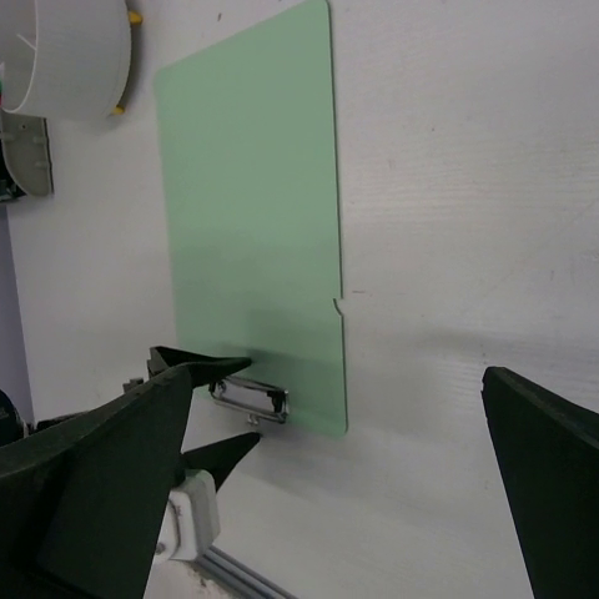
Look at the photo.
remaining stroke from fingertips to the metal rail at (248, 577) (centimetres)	3.3
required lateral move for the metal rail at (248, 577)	left
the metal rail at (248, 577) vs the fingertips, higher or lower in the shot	lower
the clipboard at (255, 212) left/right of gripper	left
